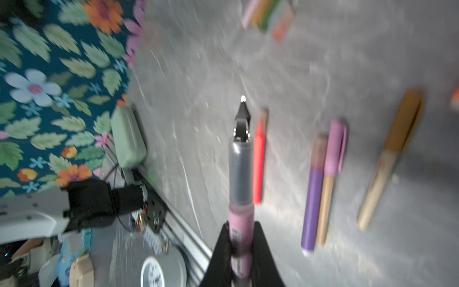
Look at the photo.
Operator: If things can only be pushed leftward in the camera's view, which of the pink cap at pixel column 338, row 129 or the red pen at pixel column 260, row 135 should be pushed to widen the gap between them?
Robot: The red pen
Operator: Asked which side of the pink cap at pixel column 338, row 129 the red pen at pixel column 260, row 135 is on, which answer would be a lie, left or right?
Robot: Right
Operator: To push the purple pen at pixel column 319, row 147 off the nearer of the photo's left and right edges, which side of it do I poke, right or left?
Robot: Left
